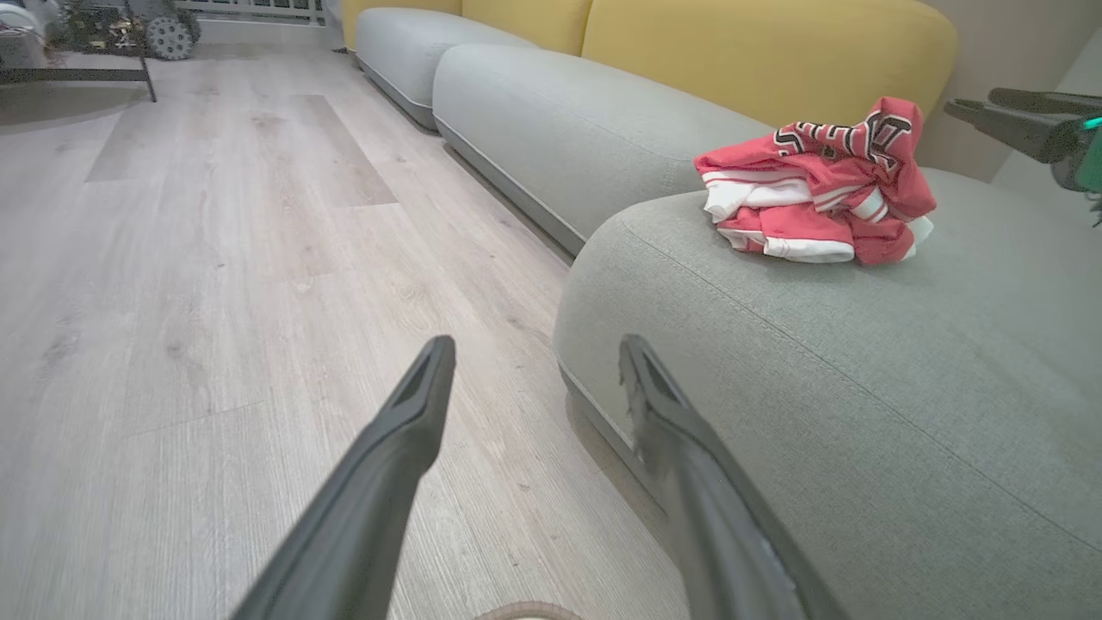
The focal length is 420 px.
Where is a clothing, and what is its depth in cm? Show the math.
Pixel: (819, 182)
Edge pixels: (804, 121), (834, 262)
Apparent span = sqrt((834 - 804)**2 + (262 - 121)**2) = 144 px
True span ~ 14.6 cm
Distance from the camera = focal length * true span / apparent span = 420 * 14.6 / 144 = 42.6 cm
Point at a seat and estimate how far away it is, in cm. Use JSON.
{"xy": [861, 388], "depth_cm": 32.4}
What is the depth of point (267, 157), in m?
1.325
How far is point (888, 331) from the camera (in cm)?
35.2
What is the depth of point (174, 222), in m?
0.950
